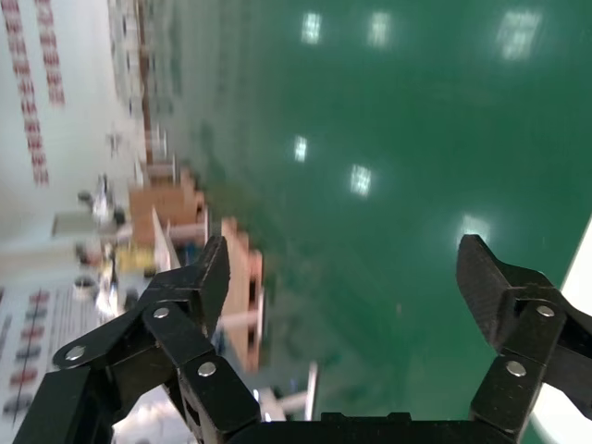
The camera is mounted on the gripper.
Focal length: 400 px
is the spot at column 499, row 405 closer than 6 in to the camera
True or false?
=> true
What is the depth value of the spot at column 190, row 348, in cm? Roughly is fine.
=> ~10 cm
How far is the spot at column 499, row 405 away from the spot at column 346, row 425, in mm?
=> ~30 mm
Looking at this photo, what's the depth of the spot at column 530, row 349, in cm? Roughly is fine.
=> ~9 cm
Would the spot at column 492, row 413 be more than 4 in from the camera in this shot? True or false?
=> false
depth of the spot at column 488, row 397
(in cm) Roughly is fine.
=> ~8 cm
